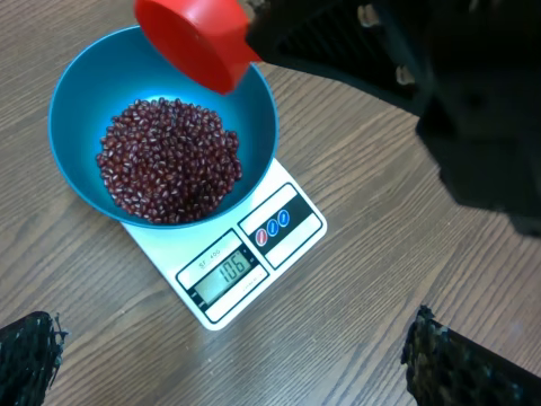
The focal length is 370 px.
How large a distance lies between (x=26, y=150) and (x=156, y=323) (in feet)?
0.679

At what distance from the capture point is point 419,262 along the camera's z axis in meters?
0.391

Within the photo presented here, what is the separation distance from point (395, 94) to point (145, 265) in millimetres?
279

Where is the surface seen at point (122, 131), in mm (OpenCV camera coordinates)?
(-129, -62, 307)

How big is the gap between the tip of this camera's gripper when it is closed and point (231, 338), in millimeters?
249

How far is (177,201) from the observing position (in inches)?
11.60

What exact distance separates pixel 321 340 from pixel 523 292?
229 mm

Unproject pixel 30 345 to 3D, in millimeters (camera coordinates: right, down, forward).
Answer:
(-55, 33, 79)

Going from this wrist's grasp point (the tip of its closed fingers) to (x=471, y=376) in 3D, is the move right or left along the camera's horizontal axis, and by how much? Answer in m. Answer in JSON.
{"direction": "right", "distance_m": 0.049}

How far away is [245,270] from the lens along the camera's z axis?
0.330 metres

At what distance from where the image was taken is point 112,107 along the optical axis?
31.0 centimetres

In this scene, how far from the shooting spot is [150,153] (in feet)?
0.993

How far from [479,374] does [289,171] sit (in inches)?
12.61

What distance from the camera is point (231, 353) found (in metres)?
0.323

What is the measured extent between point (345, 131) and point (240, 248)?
18.3 centimetres

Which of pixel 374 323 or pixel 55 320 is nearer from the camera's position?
pixel 55 320

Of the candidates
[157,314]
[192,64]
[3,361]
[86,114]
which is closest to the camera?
[3,361]

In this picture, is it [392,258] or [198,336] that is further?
[392,258]

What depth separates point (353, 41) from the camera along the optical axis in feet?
0.376

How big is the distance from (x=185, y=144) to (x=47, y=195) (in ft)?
0.464

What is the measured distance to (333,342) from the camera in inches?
13.65

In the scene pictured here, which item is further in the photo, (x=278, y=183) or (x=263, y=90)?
(x=278, y=183)

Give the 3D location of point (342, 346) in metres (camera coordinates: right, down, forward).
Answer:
(0.066, 0.134, 0.347)

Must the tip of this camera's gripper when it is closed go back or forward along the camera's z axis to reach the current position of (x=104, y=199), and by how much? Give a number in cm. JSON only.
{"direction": "forward", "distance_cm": 18.4}

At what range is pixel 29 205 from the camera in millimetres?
318

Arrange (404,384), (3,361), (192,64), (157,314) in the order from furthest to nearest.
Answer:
(404,384) → (157,314) → (192,64) → (3,361)

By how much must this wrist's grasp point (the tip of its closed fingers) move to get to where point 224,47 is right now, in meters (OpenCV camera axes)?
(-0.011, -0.105, 0.072)
